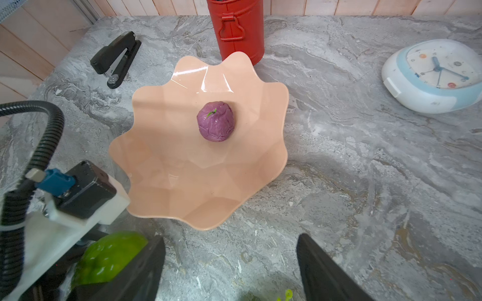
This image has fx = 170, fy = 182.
Input: From the camera's view, the bumpy lime-green fruit at (109, 256) is not on which side of the small purple fruit at (216, 121): left or right?
Output: right
Input: If the arm on the image's left takes whichever of the two is further left, which does it take, the bumpy lime-green fruit at (109, 256) or the small purple fruit at (216, 121)?
Output: the bumpy lime-green fruit
Input: Pushing it toward the image centre, which direction does the salmon-pink fruit bowl at (167, 145) go: right or left?
Output: right
Input: If the robot must leave behind whichever item appears nearer the bottom of the photo, which of the bumpy lime-green fruit at (109, 256) or the small purple fruit at (216, 121) does it take?
Output: the small purple fruit
